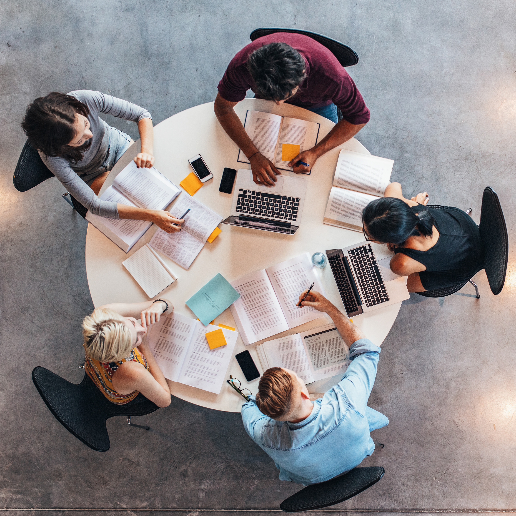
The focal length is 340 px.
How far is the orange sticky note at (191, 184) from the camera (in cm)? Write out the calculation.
Opposite edges: (197, 177), (185, 190)
Physical size across the line of sight ≈ 10.0 cm
Size in the image = sqrt((197 - 185)^2 + (190 - 177)^2) = 18 px
Depth = focal length * physical size / size in the image = 340 * 10.0 / 18 = 188.9 cm
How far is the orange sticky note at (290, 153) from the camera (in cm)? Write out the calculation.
Opposite edges: (289, 143), (289, 162)
Physical size across the line of sight ≈ 9.9 cm
Size in the image = 162 - 143 = 19 px
Depth = focal length * physical size / size in the image = 340 * 9.9 / 19 = 177.2 cm
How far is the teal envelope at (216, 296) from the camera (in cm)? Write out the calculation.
Opposite edges: (195, 315), (230, 284)
Physical size across the line of sight ≈ 24.8 cm
Size in the image = sqrt((230 - 195)^2 + (315 - 284)^2) = 47 px
Depth = focal length * physical size / size in the image = 340 * 24.8 / 47 = 179.4 cm
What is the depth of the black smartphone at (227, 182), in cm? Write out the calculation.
Opposite edges: (230, 168), (224, 192)
Physical size across the line of sight ≈ 13.7 cm
Size in the image = sqrt((230 - 224)^2 + (192 - 168)^2) = 25 px
Depth = focal length * physical size / size in the image = 340 * 13.7 / 25 = 186.3 cm
